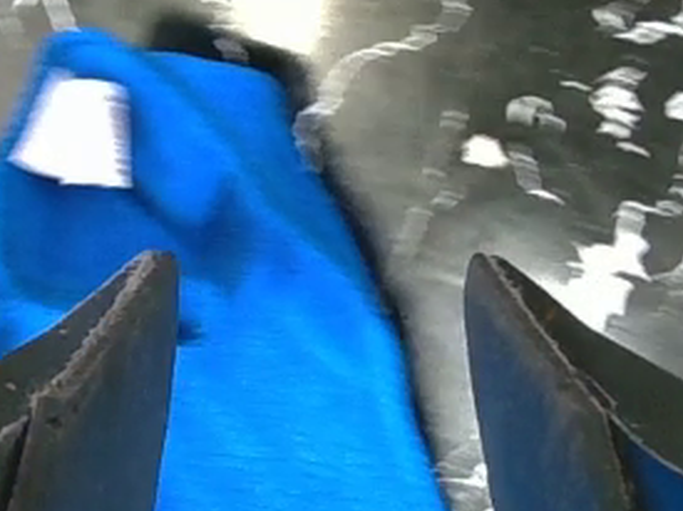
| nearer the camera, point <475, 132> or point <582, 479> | Point <582, 479>. |
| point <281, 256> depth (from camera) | 22cm. |
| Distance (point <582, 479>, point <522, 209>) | 13cm. |
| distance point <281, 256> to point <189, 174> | 3cm. |
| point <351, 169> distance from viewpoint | 22cm. |
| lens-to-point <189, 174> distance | 22cm. |
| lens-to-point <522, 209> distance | 21cm. |
